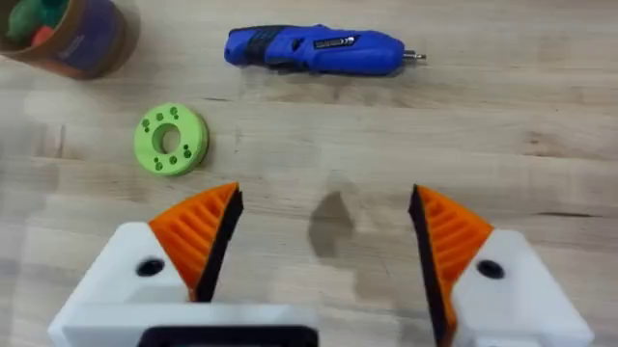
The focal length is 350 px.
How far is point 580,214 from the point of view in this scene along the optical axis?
0.357 metres

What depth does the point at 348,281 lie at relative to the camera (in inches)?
15.23

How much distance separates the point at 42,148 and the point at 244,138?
0.287 m

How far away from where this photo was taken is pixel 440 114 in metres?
0.393

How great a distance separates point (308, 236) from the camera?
0.401m

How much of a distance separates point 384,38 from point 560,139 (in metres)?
0.213

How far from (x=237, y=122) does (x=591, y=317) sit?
16.80 inches

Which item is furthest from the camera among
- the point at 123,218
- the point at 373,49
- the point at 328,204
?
the point at 123,218

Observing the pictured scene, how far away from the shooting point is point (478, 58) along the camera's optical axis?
1.295 ft

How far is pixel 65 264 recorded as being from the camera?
0.449m

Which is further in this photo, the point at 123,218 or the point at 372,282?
the point at 123,218

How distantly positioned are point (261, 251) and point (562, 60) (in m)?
0.392

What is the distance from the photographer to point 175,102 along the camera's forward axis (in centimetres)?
45.3

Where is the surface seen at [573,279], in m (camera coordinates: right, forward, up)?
(0.258, 0.350, -0.110)

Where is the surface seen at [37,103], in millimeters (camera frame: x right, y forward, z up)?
(-383, 489, 91)

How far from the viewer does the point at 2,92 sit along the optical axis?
50.2cm

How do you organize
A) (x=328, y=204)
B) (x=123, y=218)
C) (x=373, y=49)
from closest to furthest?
(x=373, y=49) < (x=328, y=204) < (x=123, y=218)

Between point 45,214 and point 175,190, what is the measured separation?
0.609 feet

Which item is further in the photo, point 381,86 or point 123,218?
point 123,218

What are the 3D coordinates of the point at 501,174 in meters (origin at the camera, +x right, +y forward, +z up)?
(0.200, 0.374, -0.007)

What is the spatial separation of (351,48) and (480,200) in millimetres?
212

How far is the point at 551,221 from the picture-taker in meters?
0.360
